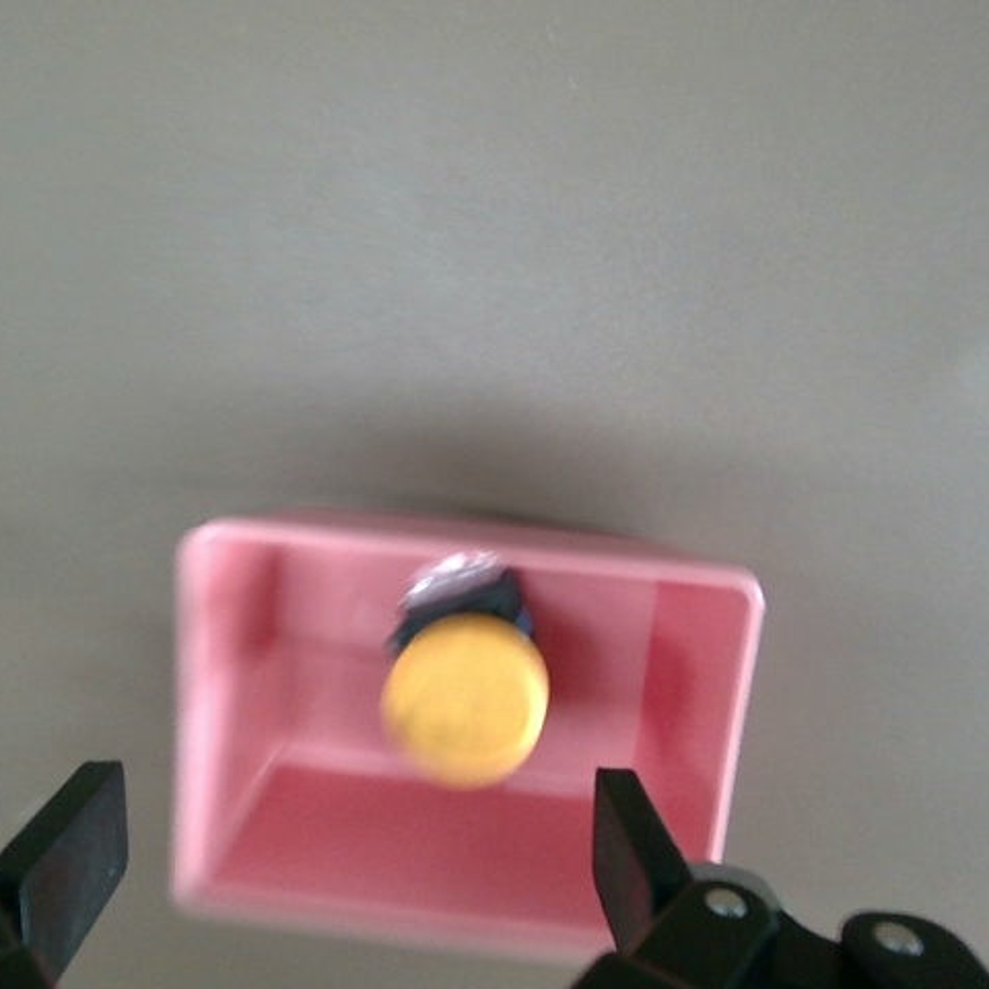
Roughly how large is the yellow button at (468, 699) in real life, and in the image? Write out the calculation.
True span ≈ 4.1 cm
Endpoints: (410, 758), (528, 640)
Span in the image = √((528 - 410)² + (758 - 640)²) = 167 px
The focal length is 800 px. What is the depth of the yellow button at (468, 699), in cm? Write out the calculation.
Depth = focal length · true span / span in the image = 800 · 4.1 / 167 = 19.6 cm
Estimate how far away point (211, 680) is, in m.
0.214
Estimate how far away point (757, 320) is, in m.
0.252
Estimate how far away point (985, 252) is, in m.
0.244
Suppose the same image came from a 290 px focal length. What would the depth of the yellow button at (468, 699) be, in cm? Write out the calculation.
Depth = focal length · true span / span in the image = 290 · 4.1 / 167 = 7.1 cm
